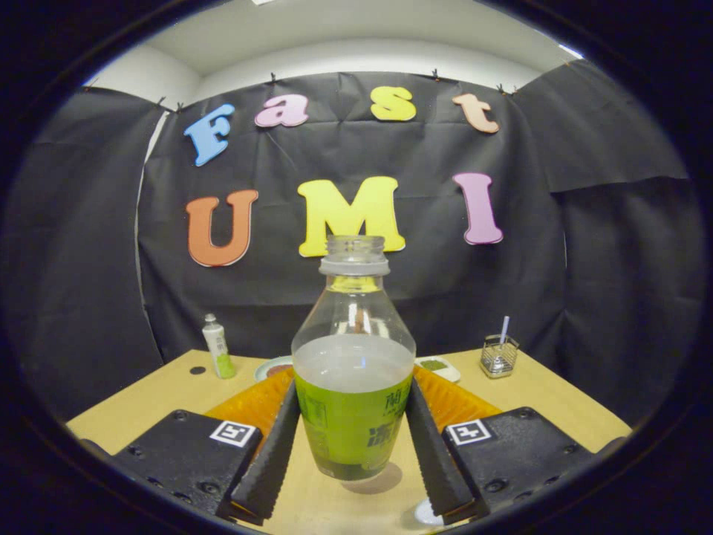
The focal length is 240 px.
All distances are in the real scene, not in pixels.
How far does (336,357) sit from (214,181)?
0.960m

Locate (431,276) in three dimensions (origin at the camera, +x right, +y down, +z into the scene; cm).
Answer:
(24.1, 3.3, 74.6)

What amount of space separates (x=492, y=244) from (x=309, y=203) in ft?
2.150

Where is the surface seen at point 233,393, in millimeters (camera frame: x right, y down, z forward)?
(-307, 363, 461)

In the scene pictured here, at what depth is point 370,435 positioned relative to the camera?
3.65 inches

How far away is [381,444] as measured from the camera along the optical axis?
0.323 ft

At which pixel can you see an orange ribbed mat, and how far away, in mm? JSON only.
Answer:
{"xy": [246, 406], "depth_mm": 87}

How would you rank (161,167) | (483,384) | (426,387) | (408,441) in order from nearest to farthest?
(426,387) → (408,441) → (483,384) → (161,167)

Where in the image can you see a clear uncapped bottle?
[353,416]

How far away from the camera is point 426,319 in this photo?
74.7 cm

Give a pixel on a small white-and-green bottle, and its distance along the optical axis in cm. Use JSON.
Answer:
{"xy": [217, 345], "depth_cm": 51.8}

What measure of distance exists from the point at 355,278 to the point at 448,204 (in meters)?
0.764

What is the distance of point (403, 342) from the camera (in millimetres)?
106

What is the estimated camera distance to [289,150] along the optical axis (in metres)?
0.771

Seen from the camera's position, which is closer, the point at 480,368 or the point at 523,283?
the point at 480,368

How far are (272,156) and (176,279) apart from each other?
650 millimetres

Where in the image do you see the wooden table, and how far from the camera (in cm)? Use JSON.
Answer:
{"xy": [178, 386], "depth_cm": 44.0}

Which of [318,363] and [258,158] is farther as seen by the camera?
[258,158]

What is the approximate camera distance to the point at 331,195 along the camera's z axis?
0.770 meters

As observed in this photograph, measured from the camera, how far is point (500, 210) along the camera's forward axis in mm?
742

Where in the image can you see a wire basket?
(498, 357)

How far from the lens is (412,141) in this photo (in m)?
0.772
